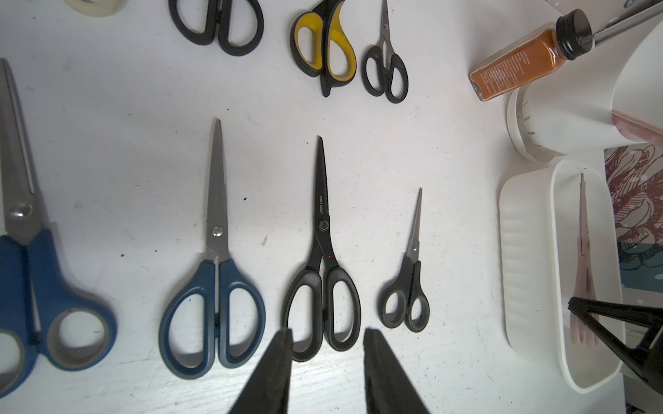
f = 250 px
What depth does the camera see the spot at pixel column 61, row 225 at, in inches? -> 5.9
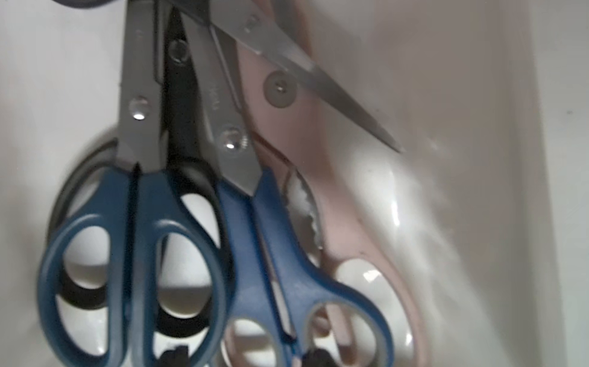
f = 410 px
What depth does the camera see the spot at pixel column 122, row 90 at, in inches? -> 4.9
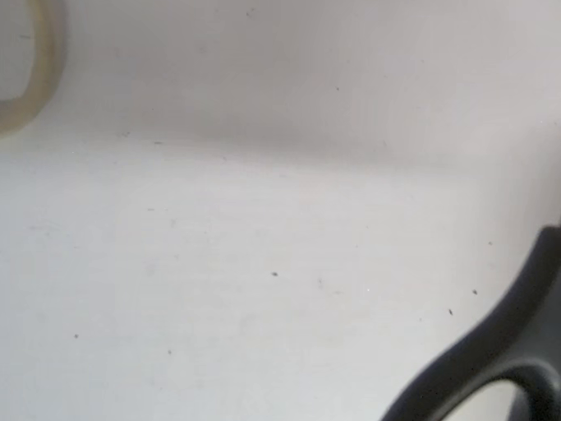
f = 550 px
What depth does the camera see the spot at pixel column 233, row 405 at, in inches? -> 7.8
